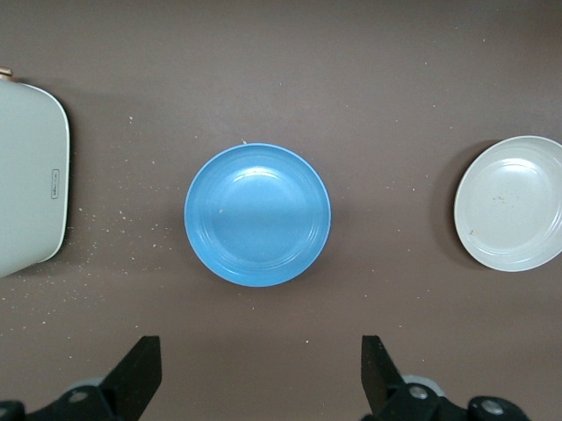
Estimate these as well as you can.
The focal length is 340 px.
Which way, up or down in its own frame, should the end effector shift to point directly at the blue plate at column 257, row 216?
up
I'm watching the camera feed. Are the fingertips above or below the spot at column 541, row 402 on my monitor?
above
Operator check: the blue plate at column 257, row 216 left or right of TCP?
left
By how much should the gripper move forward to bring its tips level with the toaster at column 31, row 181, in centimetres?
21.7 centimetres
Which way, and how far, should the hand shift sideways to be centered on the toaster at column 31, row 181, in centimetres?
27.0 centimetres left
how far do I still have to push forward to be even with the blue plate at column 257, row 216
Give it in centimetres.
31.8 centimetres
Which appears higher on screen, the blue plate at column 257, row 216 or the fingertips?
the blue plate at column 257, row 216
